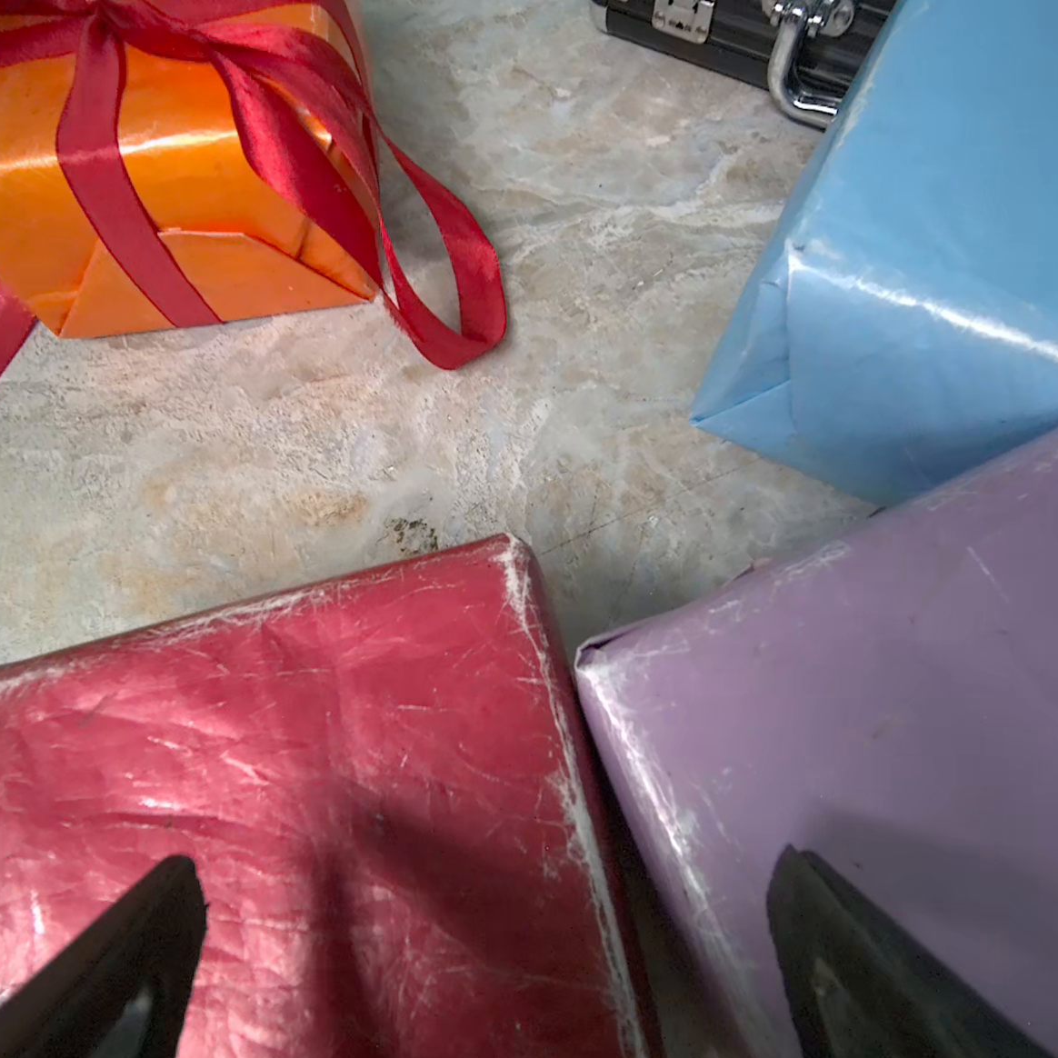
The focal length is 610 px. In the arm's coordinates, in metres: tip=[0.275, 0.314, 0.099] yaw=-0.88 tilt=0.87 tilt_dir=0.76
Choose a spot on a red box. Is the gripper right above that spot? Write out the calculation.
Red box: at (332, 736)
Going straight down, the gripper lands at: (484, 878)
Offset right in the image: about -0.031 m
Offset up in the image: about 0.024 m
Image right, in the arm's axes = (cos(yaw), sin(yaw)) = (cos(-0.88), sin(-0.88)) = (0.637, -0.771)
Image up, in the arm's axes = (-sin(yaw), cos(yaw)) = (0.771, 0.637)
Move = offset right * image right + offset up * image up = -0.031 * (0.637, -0.771) + 0.024 * (0.771, 0.637) = (-0.001, 0.039) m
Target = tip + move = (0.275, 0.314) + (-0.001, 0.039) = (0.274, 0.353) m
Distance to move = sqrt((-0.001)^2 + 0.039^2) = 0.039 m
Lined up (within 0.02 m)? 0.039 >= 0.02, so no
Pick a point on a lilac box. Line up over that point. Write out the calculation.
Lilac box: at (1011, 702)
Going straight down, the gripper lands at: (484, 878)
Offset right in the image: about 0.099 m
Offset up in the image: about 0.029 m
Image right, in the arm's axes = (cos(yaw), sin(yaw)) = (cos(-0.88), sin(-0.88)) = (0.637, -0.771)
Image up, in the arm's axes = (-sin(yaw), cos(yaw)) = (0.771, 0.637)
Move = offset right * image right + offset up * image up = 0.099 * (0.637, -0.771) + 0.029 * (0.771, 0.637) = (0.085, -0.058) m
Target = tip + move = (0.275, 0.314) + (0.085, -0.058) = (0.360, 0.256) m
Distance to move = sqrt(0.085^2 + (-0.058)^2) = 0.103 m
Lined up before moving (within 0.02 m)? 0.103 >= 0.02, so no
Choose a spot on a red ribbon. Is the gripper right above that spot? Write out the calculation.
Red ribbon: at (277, 65)
Going straight down, the gripper lands at: (484, 878)
Offset right in the image: about -0.063 m
Offset up in the image: about 0.210 m
Image right, in the arm's axes = (cos(yaw), sin(yaw)) = (cos(-0.88), sin(-0.88)) = (0.637, -0.771)
Image up, in the arm's axes = (-sin(yaw), cos(yaw)) = (0.771, 0.637)
Move = offset right * image right + offset up * image up = -0.063 * (0.637, -0.771) + 0.210 * (0.771, 0.637) = (0.122, 0.182) m
Target = tip + move = (0.275, 0.314) + (0.122, 0.182) = (0.397, 0.496) m
Distance to move = sqrt(0.122^2 + 0.182^2) = 0.219 m
Lined up (within 0.02 m)? 0.219 >= 0.02, so no
